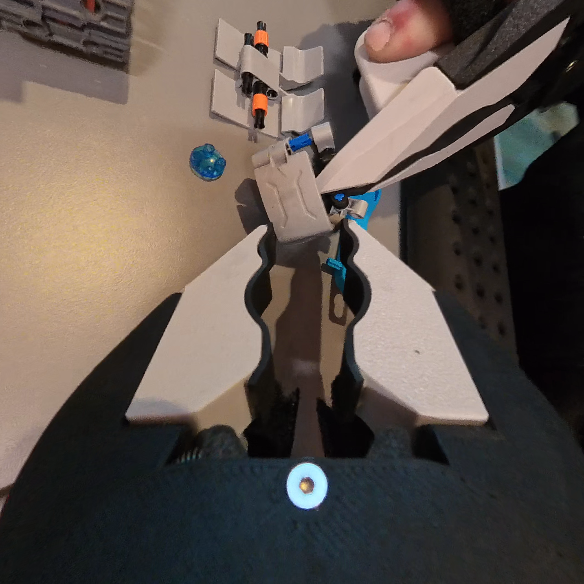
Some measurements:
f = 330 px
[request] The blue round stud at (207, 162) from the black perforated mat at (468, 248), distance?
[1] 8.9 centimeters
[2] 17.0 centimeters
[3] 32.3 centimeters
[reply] [2] 17.0 centimeters
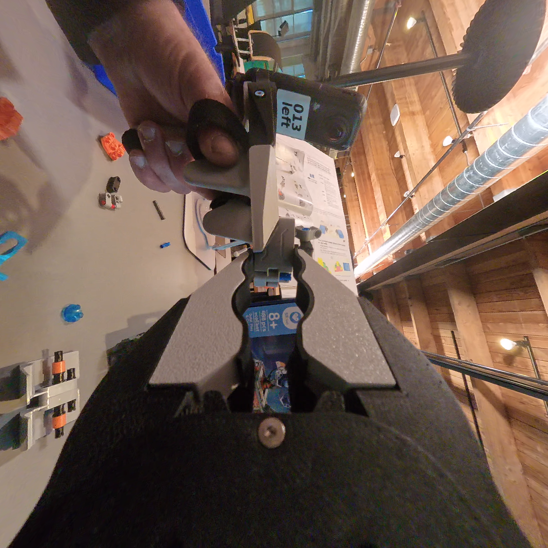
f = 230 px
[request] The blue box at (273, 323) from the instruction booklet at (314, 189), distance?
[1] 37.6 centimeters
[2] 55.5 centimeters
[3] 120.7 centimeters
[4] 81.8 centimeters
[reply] [1] 37.6 centimeters
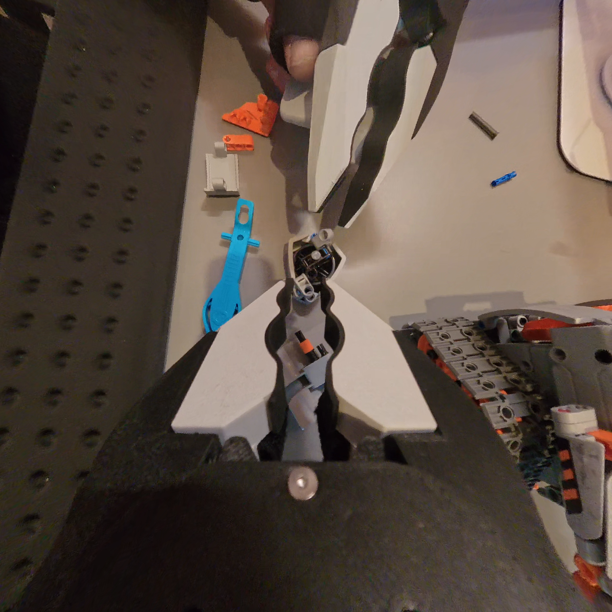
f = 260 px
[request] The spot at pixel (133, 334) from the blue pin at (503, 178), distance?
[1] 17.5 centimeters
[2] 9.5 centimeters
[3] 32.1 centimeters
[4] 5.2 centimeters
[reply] [3] 32.1 centimeters
